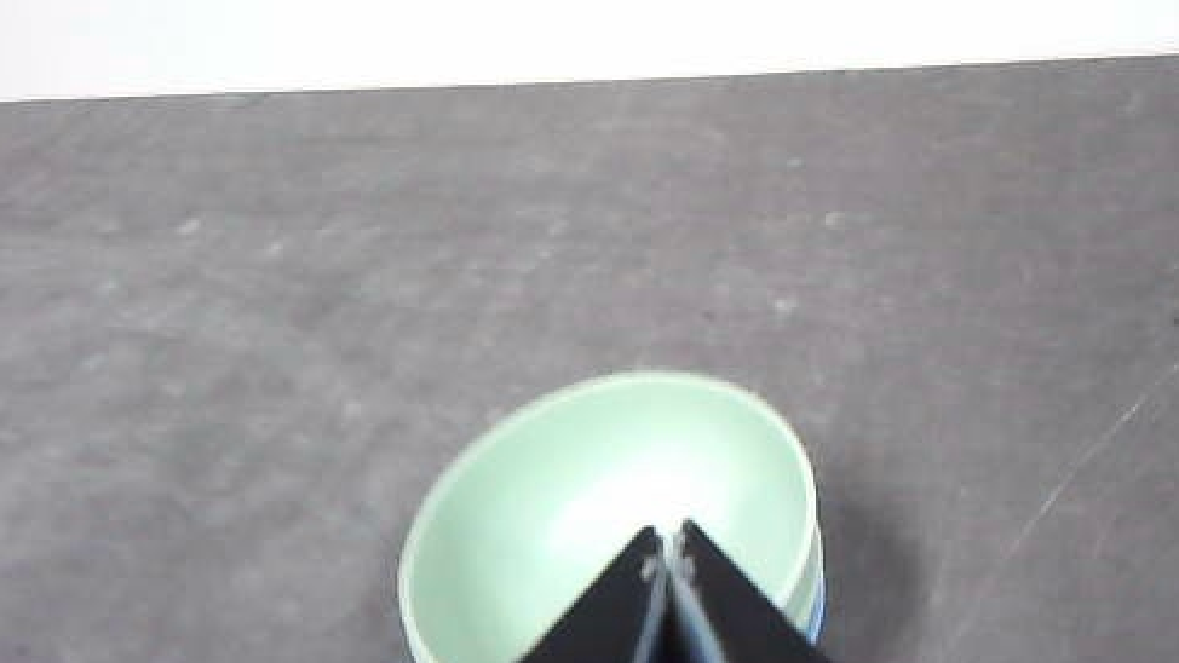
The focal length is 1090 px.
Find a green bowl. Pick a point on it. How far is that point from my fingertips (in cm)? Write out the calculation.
Where the fingertips would meet: at (669, 552), depth ≈ 13.4 cm
Green bowl: at (545, 497), depth ≈ 41.5 cm
Forward = object depth - fingertip depth = 41.5 - 13.4 = 28.1 cm
Right of the fingertips ≈ -4.7 cm
Down from the fingertips ≈ 3.3 cm
Straight-line distance = sqrt(forward^2 + right^2 + down^2) = sqrt(28.1^2 + (-4.7)^2 + 3.3^2) = 28.7 cm
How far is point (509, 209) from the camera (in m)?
0.686
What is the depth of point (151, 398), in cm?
57.9
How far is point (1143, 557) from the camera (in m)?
0.409
